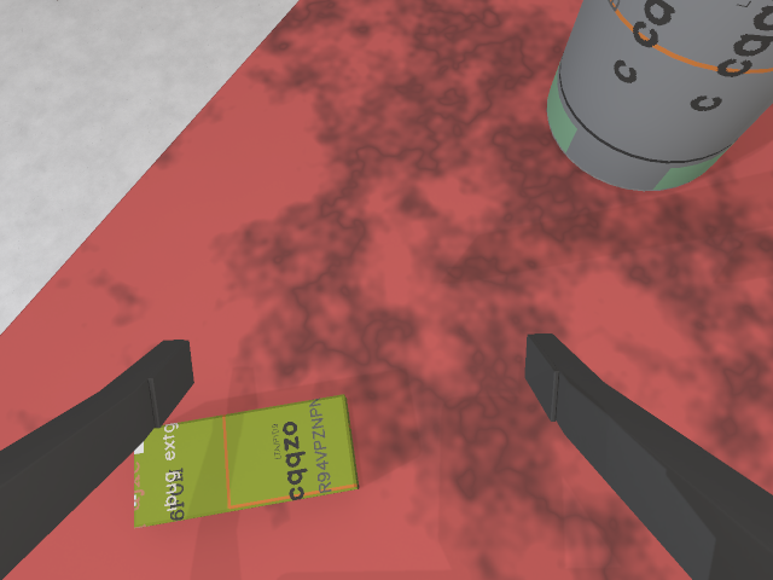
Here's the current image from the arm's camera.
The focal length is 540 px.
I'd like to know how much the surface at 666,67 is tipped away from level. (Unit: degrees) ~90°
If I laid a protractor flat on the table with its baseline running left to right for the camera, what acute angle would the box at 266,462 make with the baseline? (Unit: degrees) ~9°
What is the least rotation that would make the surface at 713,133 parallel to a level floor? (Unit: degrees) ~90°
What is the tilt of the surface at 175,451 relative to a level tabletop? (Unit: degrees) ~0°
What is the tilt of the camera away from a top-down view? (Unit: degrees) ~20°
